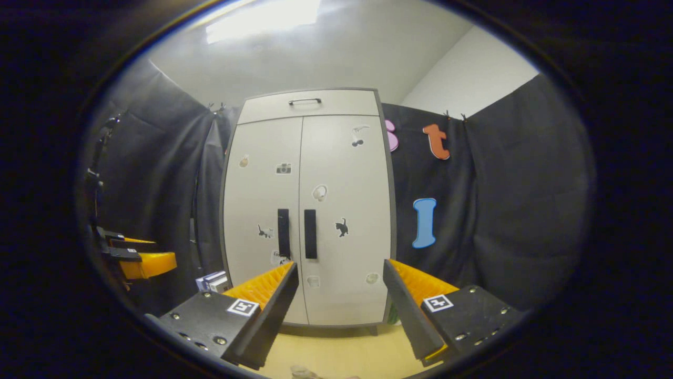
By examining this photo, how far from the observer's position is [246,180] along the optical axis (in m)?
0.46

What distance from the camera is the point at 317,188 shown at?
0.46 metres

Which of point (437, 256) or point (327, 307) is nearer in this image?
point (327, 307)

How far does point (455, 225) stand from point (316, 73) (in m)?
2.36

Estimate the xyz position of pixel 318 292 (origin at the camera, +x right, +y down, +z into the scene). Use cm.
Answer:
(-4.9, 31.8, 40.2)

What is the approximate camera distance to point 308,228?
1.351 ft

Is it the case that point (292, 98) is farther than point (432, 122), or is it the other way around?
point (432, 122)

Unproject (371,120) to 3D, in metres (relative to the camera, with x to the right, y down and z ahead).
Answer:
(0.117, -0.275, 0.506)

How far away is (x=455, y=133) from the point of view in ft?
3.06

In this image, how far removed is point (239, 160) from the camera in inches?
18.45

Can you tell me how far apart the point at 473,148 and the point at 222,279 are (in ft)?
5.62

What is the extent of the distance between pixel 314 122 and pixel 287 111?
0.12m

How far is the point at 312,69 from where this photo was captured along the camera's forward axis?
5.149ft

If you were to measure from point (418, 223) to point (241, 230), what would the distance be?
2.744 feet

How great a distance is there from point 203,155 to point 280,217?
33.03 inches

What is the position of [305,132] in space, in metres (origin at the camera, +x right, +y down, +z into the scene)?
(-0.096, -0.218, 0.492)

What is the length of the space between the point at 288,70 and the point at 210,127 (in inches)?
57.38

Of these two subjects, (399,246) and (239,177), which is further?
(399,246)

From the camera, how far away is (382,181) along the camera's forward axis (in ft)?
1.54

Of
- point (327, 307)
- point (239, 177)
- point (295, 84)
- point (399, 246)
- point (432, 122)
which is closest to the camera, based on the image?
point (327, 307)

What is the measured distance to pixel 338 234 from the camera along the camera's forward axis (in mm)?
437

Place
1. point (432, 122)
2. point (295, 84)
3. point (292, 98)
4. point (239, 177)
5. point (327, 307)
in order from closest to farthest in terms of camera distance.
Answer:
point (327, 307), point (239, 177), point (292, 98), point (432, 122), point (295, 84)

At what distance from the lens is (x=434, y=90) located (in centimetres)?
145.1
